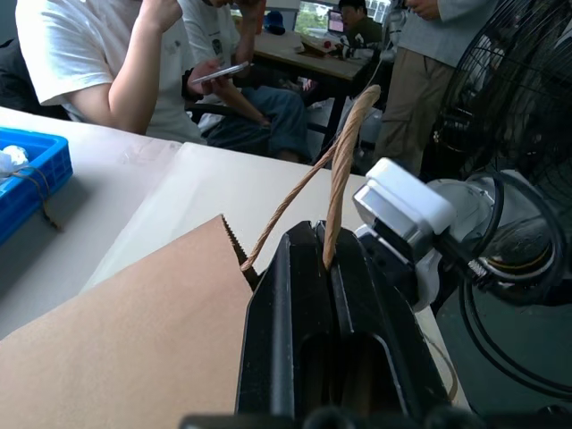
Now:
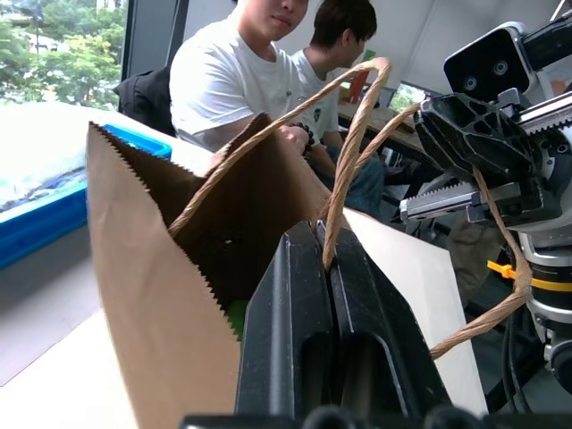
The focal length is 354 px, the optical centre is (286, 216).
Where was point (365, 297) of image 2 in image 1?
on the gripper
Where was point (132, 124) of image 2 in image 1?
[7, 116]
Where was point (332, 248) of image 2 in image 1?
on the gripper
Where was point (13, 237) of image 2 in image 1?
out of view
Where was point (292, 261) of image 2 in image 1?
on the gripper
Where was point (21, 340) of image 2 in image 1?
out of view
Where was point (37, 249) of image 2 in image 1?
out of view
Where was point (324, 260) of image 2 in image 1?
on the gripper
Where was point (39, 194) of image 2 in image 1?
out of view
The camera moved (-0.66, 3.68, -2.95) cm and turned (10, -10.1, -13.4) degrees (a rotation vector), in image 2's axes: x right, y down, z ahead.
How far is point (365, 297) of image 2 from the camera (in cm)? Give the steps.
Same point in image 1: it moves with the camera, so can't triangulate
Depth ≈ 6.5 cm
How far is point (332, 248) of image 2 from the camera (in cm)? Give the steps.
Same point in image 1: it moves with the camera, so can't triangulate
Depth ≈ 7.5 cm
